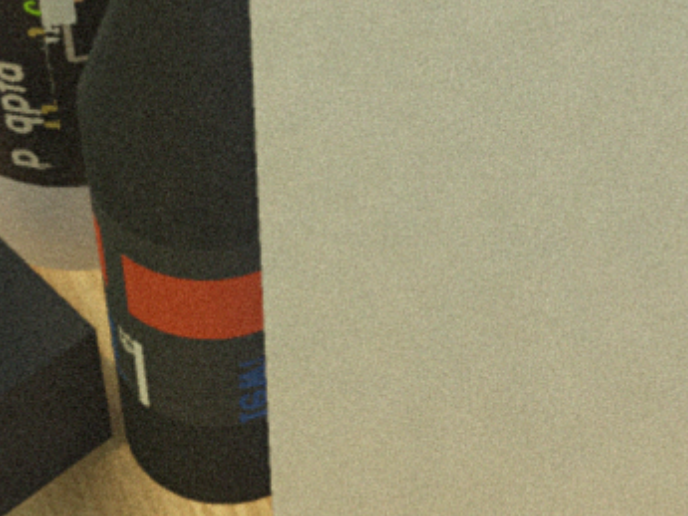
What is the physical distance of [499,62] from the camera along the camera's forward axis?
0.381m

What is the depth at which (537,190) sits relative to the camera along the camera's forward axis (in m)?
0.410

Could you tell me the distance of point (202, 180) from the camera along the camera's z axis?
17.47 inches

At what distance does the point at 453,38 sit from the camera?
376mm

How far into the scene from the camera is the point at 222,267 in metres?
0.468

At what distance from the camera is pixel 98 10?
1.708 ft

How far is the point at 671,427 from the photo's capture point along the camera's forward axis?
1.571 ft

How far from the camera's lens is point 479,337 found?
452mm

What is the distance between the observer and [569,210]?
0.415 metres

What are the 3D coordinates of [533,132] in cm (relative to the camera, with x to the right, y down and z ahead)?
(3.8, -2.5, 39.6)
